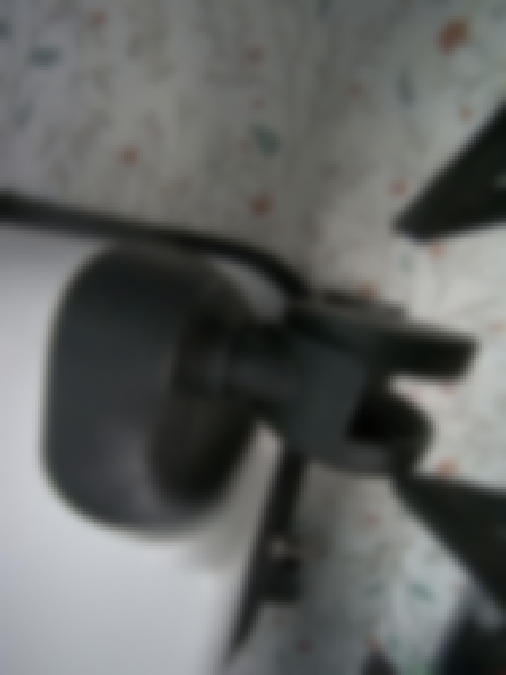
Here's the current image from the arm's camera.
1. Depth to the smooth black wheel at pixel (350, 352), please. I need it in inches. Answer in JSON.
{"estimate_in": 2.8}
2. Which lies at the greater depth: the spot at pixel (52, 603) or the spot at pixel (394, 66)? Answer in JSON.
{"estimate": "spot at pixel (394, 66)"}
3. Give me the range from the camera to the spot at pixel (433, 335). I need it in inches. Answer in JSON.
{"estimate_in": 3.0}
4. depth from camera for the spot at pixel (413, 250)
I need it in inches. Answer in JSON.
{"estimate_in": 9.6}
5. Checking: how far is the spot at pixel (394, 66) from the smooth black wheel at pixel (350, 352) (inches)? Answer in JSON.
{"estimate_in": 10.6}
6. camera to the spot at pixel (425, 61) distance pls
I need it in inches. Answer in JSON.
{"estimate_in": 8.8}
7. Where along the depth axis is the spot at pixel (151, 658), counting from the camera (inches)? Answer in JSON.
{"estimate_in": 3.6}
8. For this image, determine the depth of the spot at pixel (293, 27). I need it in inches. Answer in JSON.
{"estimate_in": 9.3}
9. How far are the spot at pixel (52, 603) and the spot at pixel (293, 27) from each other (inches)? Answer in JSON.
{"estimate_in": 14.6}
